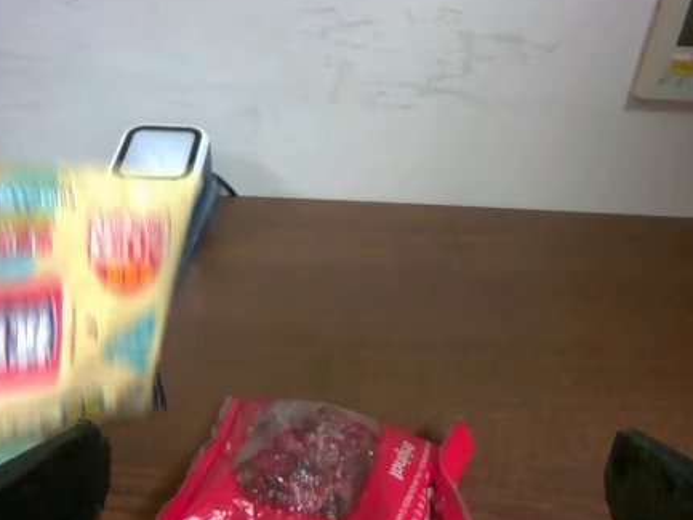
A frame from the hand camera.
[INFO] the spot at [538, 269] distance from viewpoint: 505 mm.
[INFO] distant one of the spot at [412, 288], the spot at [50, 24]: The spot at [50, 24].
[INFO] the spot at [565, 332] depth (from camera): 418 mm.
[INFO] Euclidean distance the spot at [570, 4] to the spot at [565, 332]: 335 mm.
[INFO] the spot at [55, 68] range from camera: 559 mm.
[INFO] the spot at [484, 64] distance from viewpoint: 550 mm.
